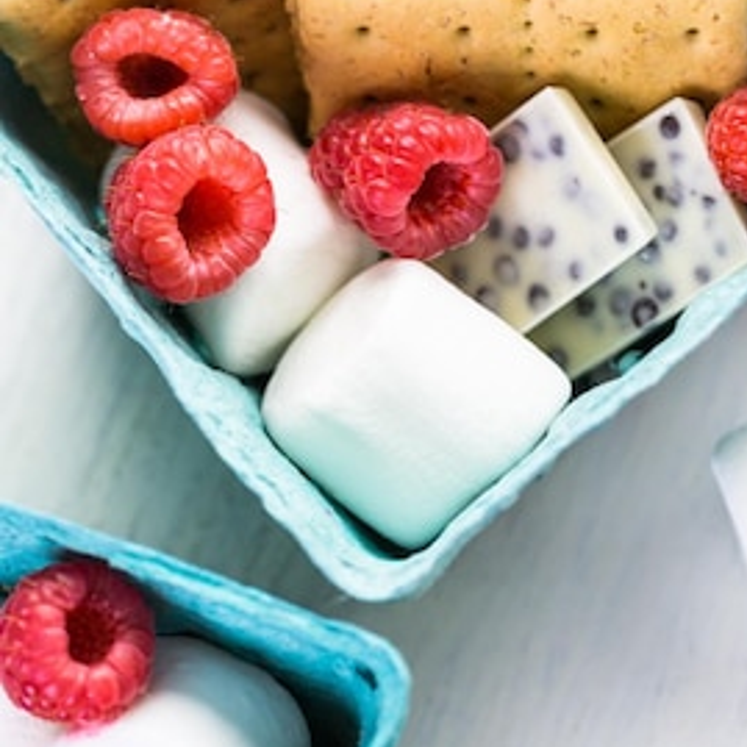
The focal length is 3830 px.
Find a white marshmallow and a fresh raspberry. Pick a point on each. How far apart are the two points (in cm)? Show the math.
White marshmallow: pixel (409, 398), depth ≈ 49.5 cm
Fresh raspberry: pixel (409, 173), depth ≈ 49.4 cm
Difference in the image plane ≈ 2.9 cm
Depth difference = 49.5 - 49.4 = 0.1 cm
Distance = sqrt(difference in the image plane^2 + depth difference^2) = sqrt(2.9^2 + 0.1^2) = 2.9 cm
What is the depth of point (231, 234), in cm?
49.3
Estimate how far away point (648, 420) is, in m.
0.548
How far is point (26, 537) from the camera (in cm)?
49.3
